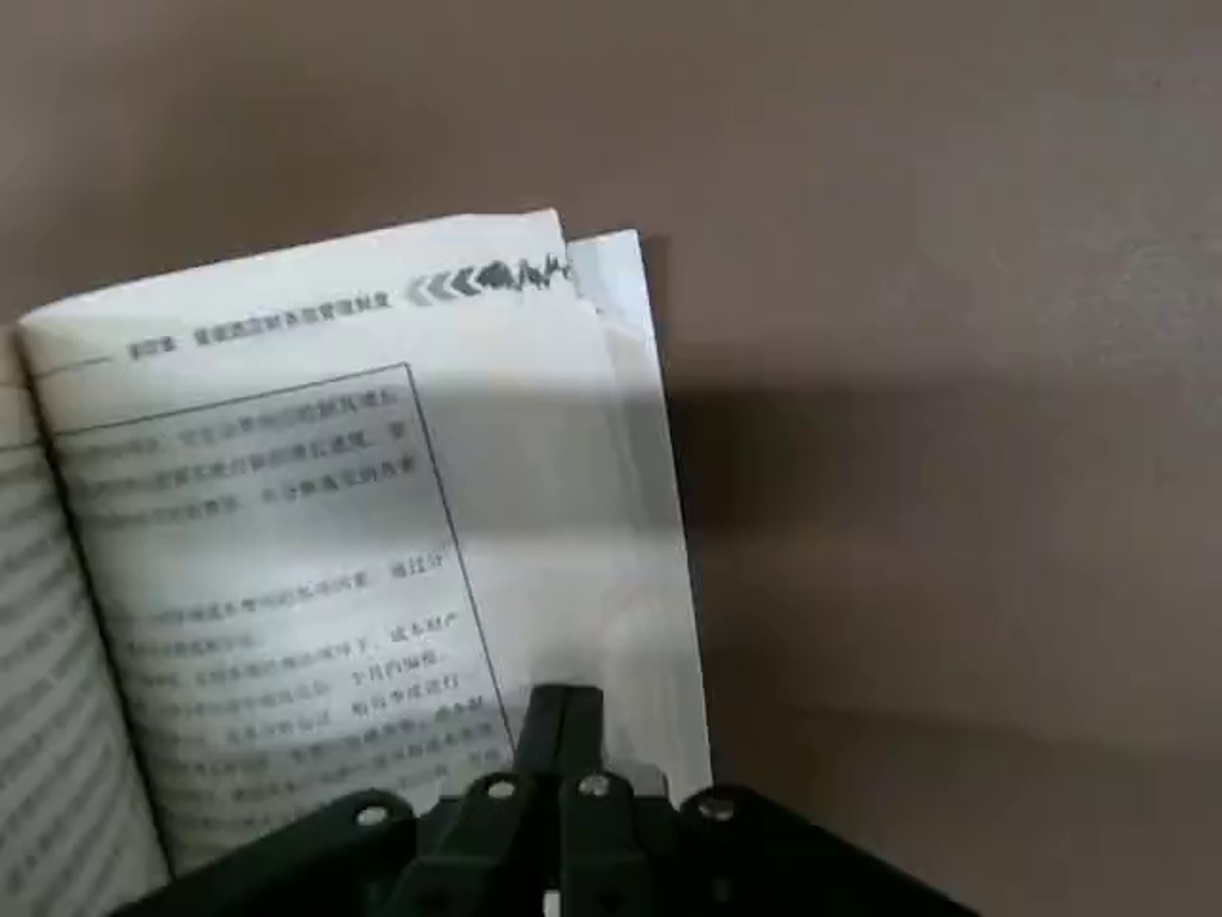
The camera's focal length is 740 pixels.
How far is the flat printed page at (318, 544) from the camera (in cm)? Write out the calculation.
True span ≈ 12.5 cm
Edges: (92, 579), (675, 491)
Apparent span = sqrt((675 - 92)^2 + (579 - 491)^2) = 590 px
Depth = focal length * true span / apparent span = 740 * 12.5 / 590 = 15.7 cm
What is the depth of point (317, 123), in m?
0.171
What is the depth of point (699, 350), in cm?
14.6
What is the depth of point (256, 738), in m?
0.156
